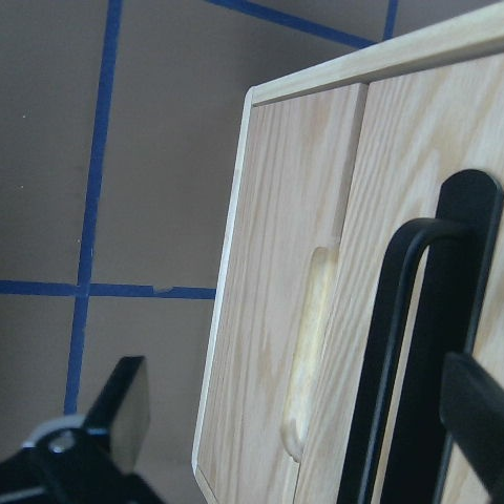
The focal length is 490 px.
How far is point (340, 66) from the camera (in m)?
0.279
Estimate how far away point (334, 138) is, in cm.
27.8
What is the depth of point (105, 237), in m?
0.379
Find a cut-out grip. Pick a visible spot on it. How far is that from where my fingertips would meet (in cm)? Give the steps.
Where the fingertips would meet: pixel (293, 369), depth ≈ 15.9 cm
Cut-out grip: pixel (305, 348), depth ≈ 28.8 cm
Ahead = object depth - fingertip depth = 28.8 - 15.9 = 12.9 cm
Right of the fingertips ≈ 1.6 cm
Down from the fingertips ≈ 1.9 cm
Straight-line distance = √(ahead² + right² + down²) = √(12.9² + 1.6² + 1.9²) = 13.1 cm
